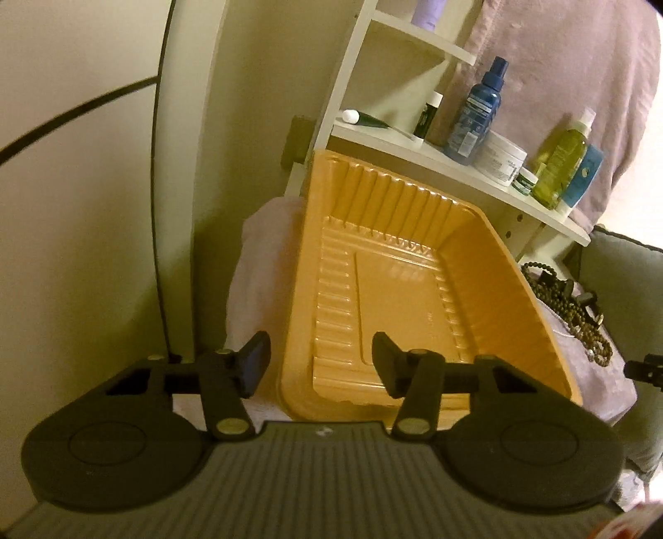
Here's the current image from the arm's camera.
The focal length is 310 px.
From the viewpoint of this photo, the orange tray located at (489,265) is twenty-seven centimetres away.
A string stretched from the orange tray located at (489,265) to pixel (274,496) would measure twenty-eight centimetres.
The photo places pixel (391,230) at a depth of thirty-three centimetres.
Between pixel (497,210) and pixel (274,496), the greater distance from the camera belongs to pixel (497,210).
